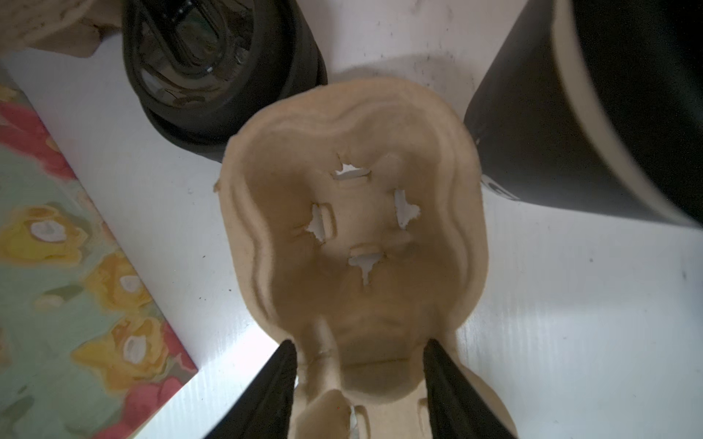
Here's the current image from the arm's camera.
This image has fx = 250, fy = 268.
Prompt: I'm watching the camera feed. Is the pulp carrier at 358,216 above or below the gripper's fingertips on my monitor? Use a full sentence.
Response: In the shot, the pulp carrier at 358,216 is above the gripper's fingertips.

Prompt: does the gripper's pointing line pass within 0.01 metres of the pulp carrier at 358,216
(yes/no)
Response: No

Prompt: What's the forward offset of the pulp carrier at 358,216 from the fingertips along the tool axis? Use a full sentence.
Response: The pulp carrier at 358,216 lies ahead of the gripper tips, along the gripper axis, by 0.063 metres.

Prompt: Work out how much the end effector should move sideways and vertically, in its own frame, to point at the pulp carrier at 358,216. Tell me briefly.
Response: Shift 0.001 metres right and 0.025 metres up.

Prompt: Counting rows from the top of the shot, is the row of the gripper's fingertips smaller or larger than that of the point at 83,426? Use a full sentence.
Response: The row number is smaller for the gripper's fingertips.

